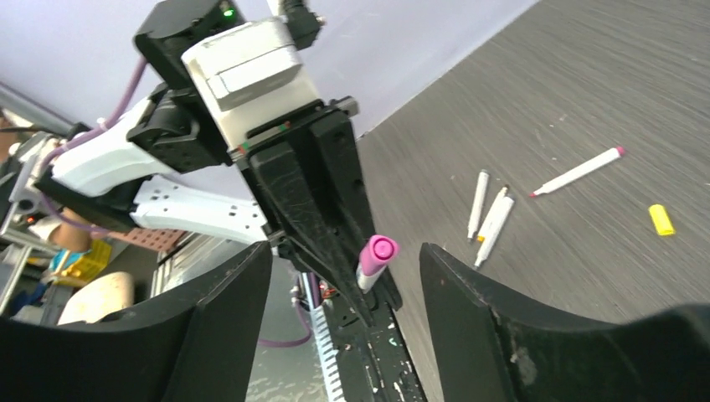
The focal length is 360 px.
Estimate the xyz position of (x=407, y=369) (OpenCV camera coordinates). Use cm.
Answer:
(7.0, 20.3, 44.5)

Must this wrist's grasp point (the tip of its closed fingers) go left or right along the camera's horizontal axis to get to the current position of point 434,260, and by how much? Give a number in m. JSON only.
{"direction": "right", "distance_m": 0.031}

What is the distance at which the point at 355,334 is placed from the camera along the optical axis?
51.0 cm

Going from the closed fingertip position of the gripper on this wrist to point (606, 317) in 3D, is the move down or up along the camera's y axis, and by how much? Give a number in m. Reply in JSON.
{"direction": "down", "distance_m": 0.094}

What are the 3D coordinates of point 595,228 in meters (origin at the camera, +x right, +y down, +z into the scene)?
(0.273, 0.025, 0.400)

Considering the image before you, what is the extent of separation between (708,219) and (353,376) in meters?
0.425

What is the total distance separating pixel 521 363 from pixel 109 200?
50.0 centimetres

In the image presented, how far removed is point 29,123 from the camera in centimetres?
58.9

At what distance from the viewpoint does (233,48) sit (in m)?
0.150

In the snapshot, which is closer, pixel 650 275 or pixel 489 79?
pixel 650 275

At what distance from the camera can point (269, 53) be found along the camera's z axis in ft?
0.505

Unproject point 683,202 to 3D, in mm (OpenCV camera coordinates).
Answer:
(339, -3, 365)

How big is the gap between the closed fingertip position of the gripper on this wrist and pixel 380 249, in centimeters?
1.6

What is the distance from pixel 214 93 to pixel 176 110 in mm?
159

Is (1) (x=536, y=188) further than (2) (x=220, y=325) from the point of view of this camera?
Yes

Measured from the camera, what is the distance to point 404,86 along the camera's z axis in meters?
0.734

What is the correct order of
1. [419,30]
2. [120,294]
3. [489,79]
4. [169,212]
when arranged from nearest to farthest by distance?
[169,212] < [489,79] < [419,30] < [120,294]

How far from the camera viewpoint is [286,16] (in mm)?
159

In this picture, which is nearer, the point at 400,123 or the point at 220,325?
the point at 220,325

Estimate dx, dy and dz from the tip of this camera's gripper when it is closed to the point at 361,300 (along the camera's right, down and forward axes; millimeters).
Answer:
(9, 39, 69)

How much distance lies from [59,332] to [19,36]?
70.7 centimetres

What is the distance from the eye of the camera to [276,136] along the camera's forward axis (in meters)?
0.193

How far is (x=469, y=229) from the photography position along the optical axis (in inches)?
19.08

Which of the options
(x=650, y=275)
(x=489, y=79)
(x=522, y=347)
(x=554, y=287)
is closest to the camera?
(x=522, y=347)

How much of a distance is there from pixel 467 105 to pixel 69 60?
0.636 m

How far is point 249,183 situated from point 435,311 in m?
0.138

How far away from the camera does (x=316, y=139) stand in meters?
0.196
